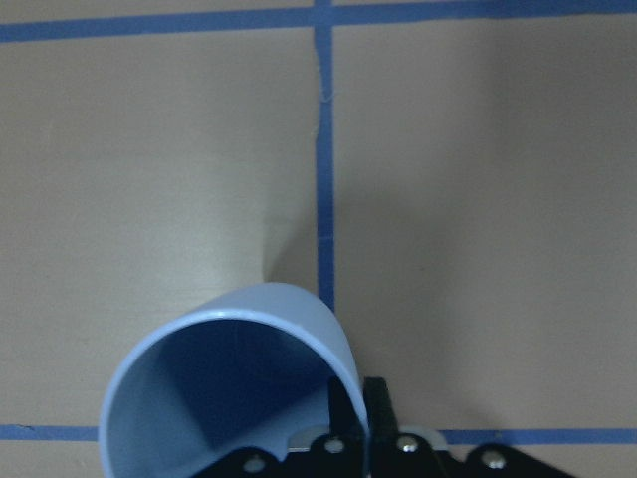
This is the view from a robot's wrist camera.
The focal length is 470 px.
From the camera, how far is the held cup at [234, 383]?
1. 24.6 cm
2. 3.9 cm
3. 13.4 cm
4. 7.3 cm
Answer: 1
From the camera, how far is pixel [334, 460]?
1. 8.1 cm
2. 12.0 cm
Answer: 2
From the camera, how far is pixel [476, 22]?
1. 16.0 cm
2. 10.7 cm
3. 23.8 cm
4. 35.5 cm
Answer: 3
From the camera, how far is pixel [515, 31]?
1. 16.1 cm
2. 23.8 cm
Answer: 2
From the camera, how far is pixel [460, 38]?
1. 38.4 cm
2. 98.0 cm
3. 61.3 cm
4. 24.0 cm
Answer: 4
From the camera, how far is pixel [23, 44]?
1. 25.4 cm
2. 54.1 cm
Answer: 1
